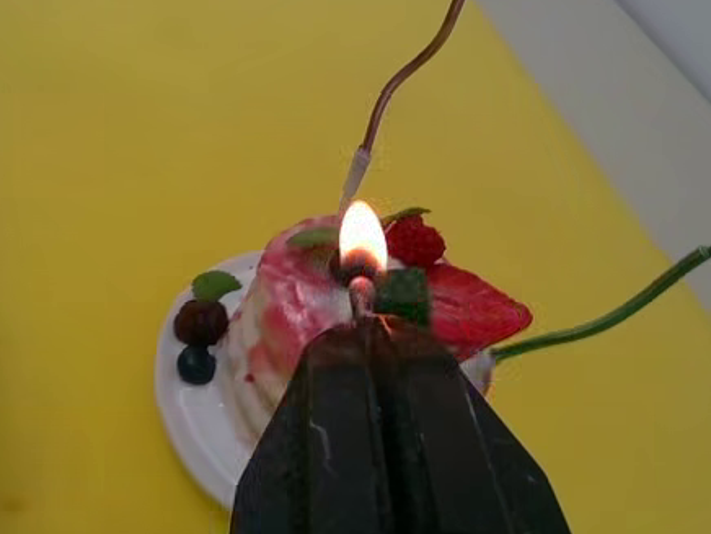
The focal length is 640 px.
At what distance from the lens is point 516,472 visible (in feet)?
0.219

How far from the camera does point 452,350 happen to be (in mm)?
190

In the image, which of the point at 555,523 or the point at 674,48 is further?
the point at 674,48

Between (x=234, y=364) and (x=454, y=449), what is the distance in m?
0.152

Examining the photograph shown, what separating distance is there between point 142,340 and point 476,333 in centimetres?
12.4

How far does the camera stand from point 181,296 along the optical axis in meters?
0.240

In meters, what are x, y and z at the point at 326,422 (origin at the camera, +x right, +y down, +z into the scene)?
(-0.003, 0.017, 0.069)

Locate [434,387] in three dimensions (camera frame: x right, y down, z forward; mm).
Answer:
(9, 14, 74)

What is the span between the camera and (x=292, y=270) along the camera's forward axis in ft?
0.645

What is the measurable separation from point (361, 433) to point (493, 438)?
0.015 m

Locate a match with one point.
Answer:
(361, 284)

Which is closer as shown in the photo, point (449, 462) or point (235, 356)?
point (449, 462)

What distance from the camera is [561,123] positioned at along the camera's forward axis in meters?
0.460

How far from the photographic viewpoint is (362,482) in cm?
6.3

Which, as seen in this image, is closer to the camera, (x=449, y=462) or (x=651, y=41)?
(x=449, y=462)

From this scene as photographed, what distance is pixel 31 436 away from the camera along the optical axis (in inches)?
7.74

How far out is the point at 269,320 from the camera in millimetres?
192

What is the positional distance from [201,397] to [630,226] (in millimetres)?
308
